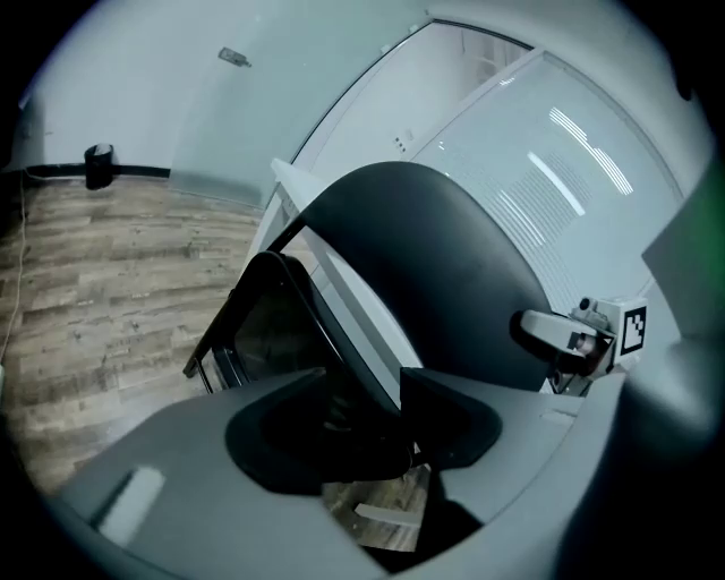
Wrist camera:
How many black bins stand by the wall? There is one black bin by the wall.
Is the distance from the camera to the point at pixel 261,326 greater than the distance to the spot at 358,151? Write 1 for yes and 0 for no. 0
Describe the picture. A fisheye view from a gripper shows a black chair by a white table, with a wood-look floor and pale walls around them.
Depth estimate for the spot at 297,153, please. ~117.8 cm.
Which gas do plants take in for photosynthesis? Carbon dioxide
what is distance of the backrest at pixel 429,272 to the camera ~20.1 cm.
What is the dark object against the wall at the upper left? It is a small black trash bin.
